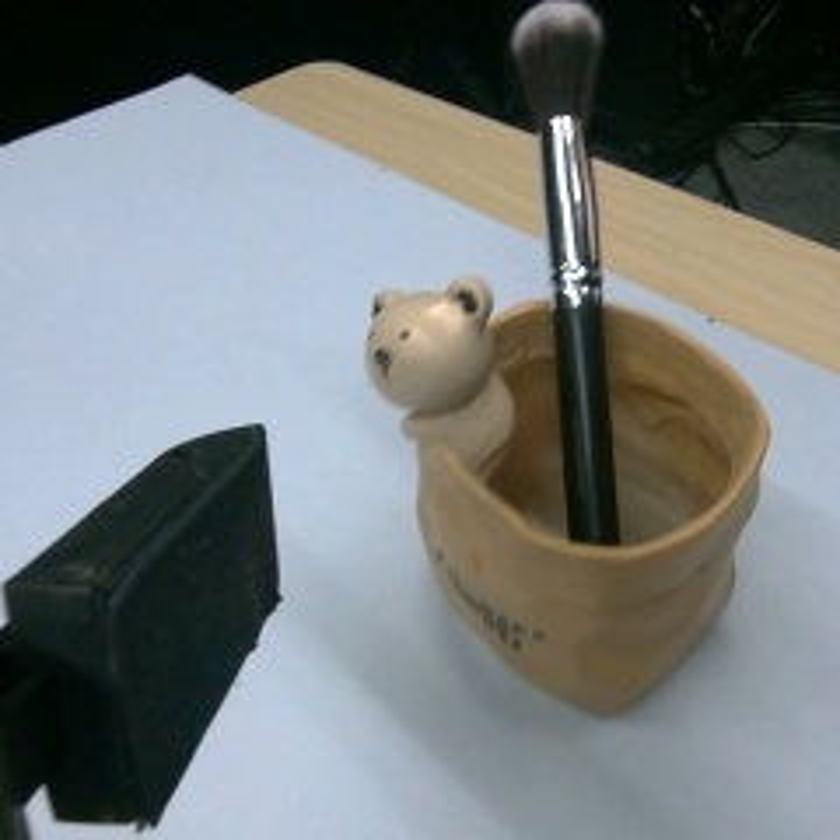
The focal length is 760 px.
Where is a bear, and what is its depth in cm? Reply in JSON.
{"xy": [428, 348], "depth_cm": 14.8}
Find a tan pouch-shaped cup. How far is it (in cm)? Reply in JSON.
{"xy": [593, 614], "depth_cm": 15.5}
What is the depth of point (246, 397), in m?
0.285
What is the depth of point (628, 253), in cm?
36.9
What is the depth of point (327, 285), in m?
0.331
